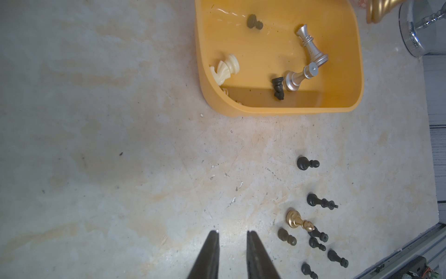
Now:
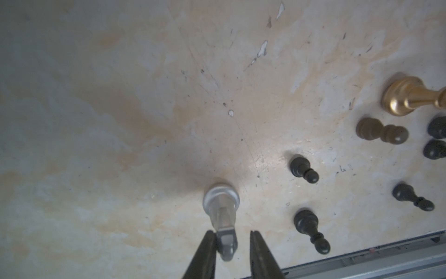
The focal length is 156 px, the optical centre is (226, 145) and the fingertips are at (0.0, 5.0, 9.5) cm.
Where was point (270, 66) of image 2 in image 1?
[237, 206]
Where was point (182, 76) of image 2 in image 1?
[194, 213]
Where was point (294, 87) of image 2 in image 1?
[248, 215]
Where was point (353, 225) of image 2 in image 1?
out of view
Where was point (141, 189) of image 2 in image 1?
out of view
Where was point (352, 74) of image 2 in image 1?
[272, 208]
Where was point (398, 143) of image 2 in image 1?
[294, 244]
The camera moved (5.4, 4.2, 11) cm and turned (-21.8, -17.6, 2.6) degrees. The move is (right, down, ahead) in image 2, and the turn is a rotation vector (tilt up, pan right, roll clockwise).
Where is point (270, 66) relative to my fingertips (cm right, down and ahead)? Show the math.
Match in image 1: (237, 206)
Lens distortion: small, but non-square pixels can throw off triangulation
Depth ≈ 10.3 cm
Right of the camera ≈ 2.9 cm
Down from the camera ≈ -4.9 cm
From the fingertips = (right, down, depth) - fingertips = (2.9, -4.9, 10.3) - (0.0, 5.0, 9.5) = (2.9, -9.9, 0.8) cm
Is that point where the fingertips would close? no
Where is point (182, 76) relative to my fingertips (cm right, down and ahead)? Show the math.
Match in image 1: (194, 213)
Lens distortion: small, but non-square pixels can throw off triangulation
Depth ≈ 10.1 cm
Right of the camera ≈ -2.9 cm
Down from the camera ≈ -4.2 cm
From the fingertips = (right, down, depth) - fingertips = (-2.9, -4.2, 10.1) - (0.0, 5.0, 9.5) = (-2.9, -9.2, 0.6) cm
Is that point where the fingertips would close? no
